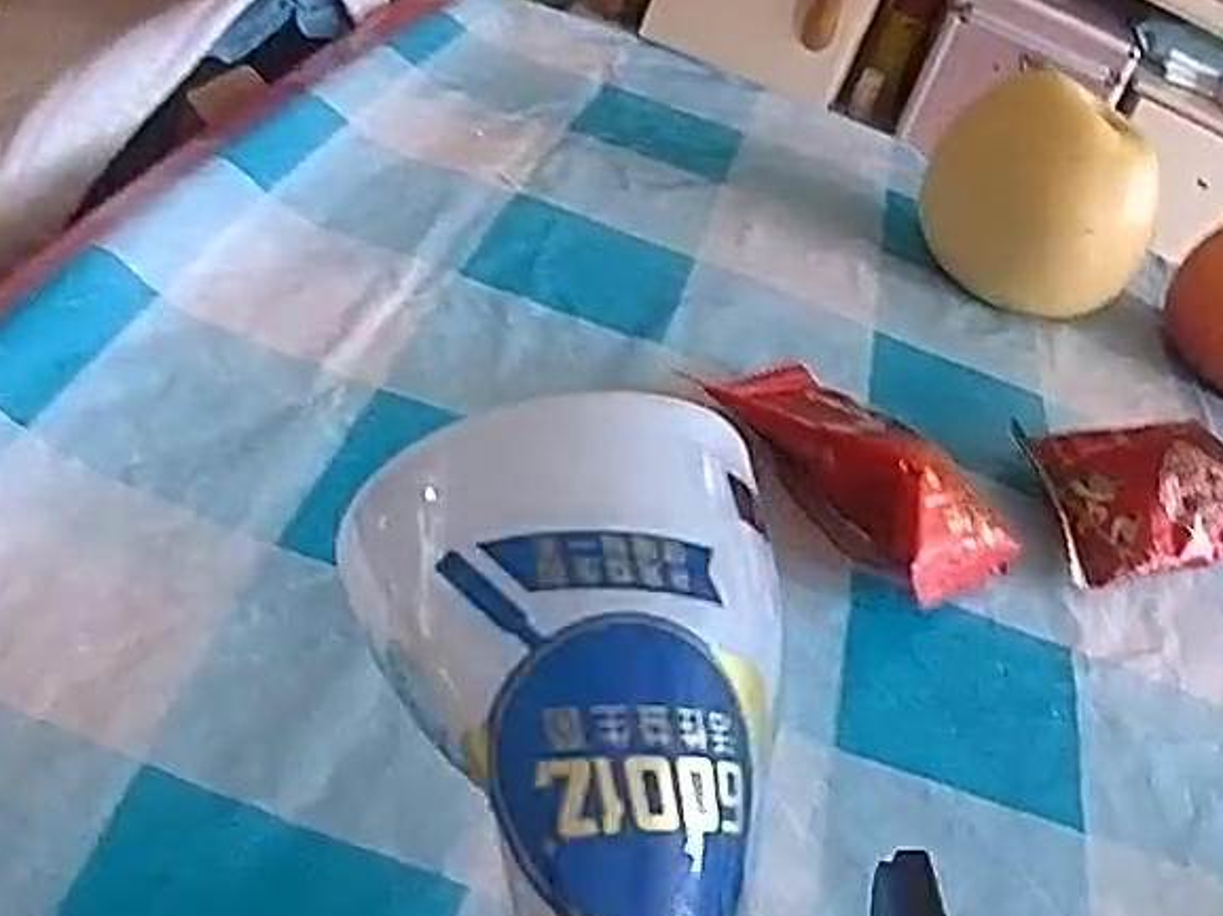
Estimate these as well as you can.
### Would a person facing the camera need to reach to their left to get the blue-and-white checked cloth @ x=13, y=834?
No.

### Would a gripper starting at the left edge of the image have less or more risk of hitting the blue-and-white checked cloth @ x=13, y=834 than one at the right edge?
More.

